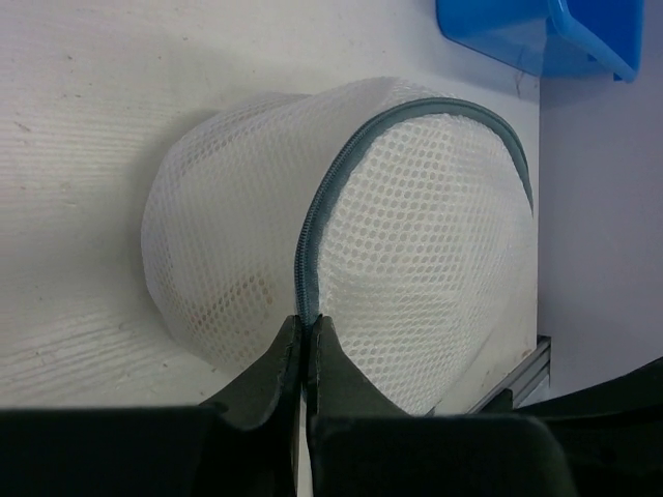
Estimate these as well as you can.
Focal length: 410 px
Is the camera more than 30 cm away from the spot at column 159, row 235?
no
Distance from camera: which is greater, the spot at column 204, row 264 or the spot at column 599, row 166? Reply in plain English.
Measured from the camera, the farther of the spot at column 204, row 264 and the spot at column 599, row 166 is the spot at column 599, row 166.
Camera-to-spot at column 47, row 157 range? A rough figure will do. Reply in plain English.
The spot at column 47, row 157 sits 19 cm from the camera.
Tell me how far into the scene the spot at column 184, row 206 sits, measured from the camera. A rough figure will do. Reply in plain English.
The spot at column 184, row 206 appears at a camera distance of 18 cm.
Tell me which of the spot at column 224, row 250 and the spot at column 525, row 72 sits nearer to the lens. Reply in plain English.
Of the spot at column 224, row 250 and the spot at column 525, row 72, the one in front from the camera's view is the spot at column 224, row 250.
